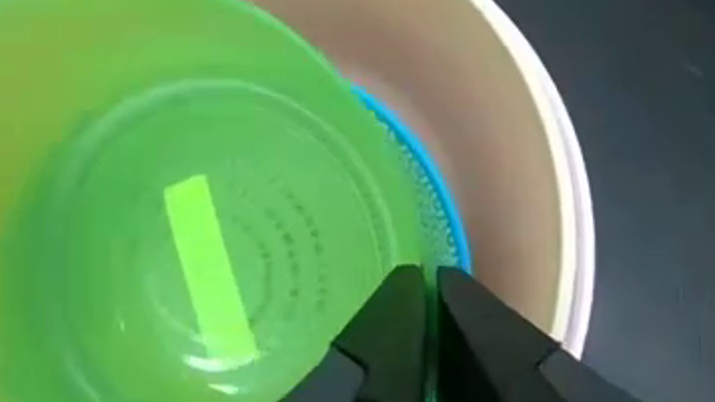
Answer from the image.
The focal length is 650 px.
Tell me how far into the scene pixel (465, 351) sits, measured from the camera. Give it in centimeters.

~7.6 centimeters

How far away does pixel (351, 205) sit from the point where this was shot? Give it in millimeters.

~137 millimeters

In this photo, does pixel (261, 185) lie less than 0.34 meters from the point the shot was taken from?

yes

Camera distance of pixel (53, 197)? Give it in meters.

~0.148 meters

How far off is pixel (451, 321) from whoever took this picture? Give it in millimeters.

~83 millimeters

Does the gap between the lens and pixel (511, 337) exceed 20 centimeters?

no

